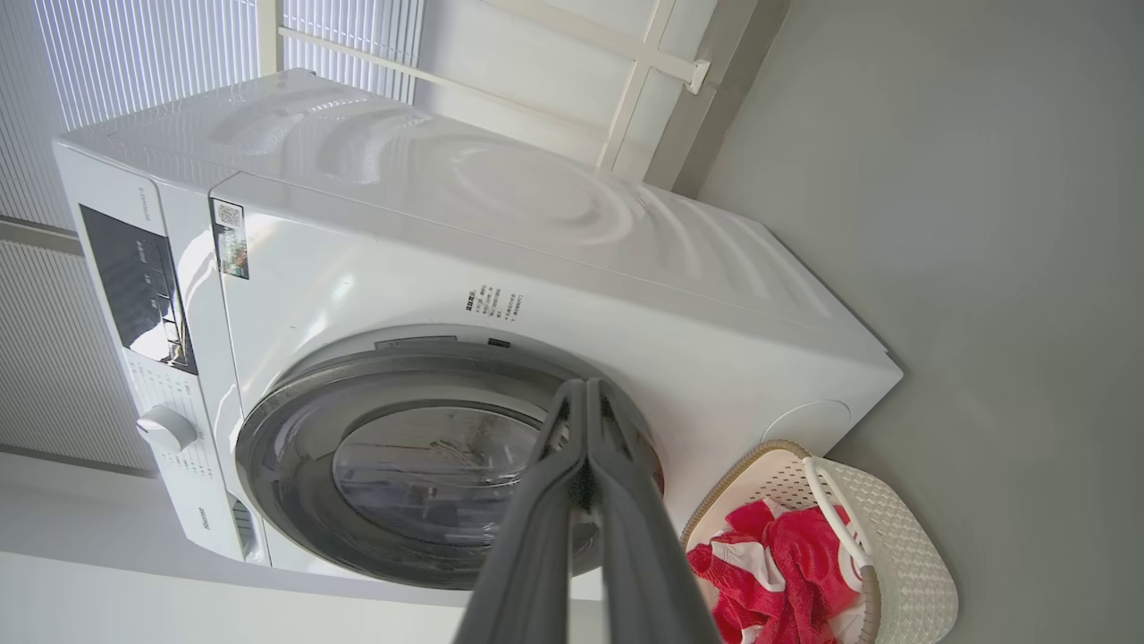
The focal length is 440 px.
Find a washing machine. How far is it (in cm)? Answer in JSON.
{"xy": [371, 269], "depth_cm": 36.8}
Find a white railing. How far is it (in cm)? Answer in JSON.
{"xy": [641, 50], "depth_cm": 104.0}
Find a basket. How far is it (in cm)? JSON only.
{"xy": [907, 582], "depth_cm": 34.7}
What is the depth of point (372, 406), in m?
0.428
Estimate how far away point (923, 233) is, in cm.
49.9
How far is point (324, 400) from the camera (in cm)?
40.2
